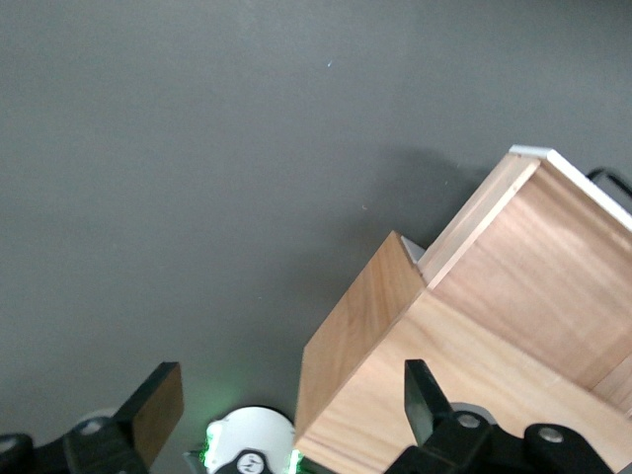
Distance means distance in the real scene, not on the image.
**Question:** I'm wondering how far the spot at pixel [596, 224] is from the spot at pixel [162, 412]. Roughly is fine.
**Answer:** About 474 mm apart.

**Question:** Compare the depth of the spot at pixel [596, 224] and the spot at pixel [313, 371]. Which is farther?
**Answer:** The spot at pixel [313, 371] is deeper.

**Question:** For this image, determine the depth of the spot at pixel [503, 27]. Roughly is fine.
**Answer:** Roughly 489 mm from the viewpoint.

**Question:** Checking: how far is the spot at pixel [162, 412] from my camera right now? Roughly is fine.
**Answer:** Close to 132 mm.

